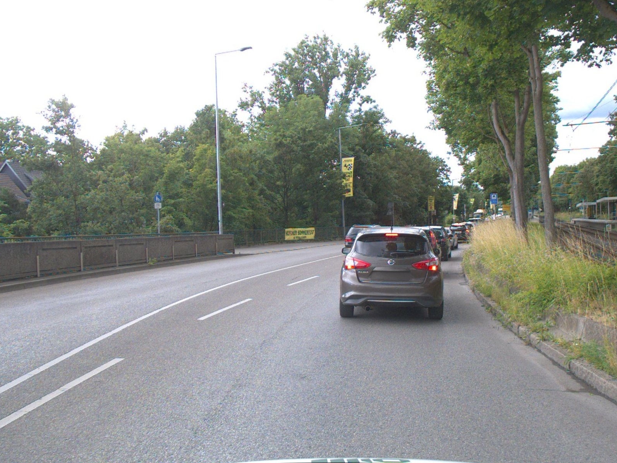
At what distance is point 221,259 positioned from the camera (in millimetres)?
28033

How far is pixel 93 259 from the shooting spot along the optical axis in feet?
63.5

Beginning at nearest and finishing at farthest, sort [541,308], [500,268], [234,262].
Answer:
1. [541,308]
2. [500,268]
3. [234,262]

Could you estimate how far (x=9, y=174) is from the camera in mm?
77199

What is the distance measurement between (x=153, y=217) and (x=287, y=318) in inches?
1327

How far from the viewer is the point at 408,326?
380 inches

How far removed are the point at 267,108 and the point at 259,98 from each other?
5478mm

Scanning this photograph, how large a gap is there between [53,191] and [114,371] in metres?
29.2

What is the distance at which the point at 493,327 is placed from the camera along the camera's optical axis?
9.63 meters

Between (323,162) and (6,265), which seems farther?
(323,162)

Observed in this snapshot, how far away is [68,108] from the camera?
32.2 metres

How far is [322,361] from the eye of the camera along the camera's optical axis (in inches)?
288

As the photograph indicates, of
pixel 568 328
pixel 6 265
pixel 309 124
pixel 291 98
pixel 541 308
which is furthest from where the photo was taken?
pixel 291 98

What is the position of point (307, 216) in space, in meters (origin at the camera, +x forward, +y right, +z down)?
(67.26, -0.13, -1.58)

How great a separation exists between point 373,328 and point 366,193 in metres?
62.4

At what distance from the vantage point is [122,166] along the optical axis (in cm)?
3873

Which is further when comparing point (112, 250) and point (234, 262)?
point (234, 262)

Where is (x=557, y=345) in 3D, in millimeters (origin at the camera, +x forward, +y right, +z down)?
(7370, 2979, 1305)

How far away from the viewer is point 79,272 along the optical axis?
726 inches

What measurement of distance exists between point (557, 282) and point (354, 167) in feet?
189

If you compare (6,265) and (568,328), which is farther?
(6,265)

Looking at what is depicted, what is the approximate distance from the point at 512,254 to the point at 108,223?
30.3 metres

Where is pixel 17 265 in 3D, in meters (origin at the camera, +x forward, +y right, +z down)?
(15.76, -7.25, 0.80)
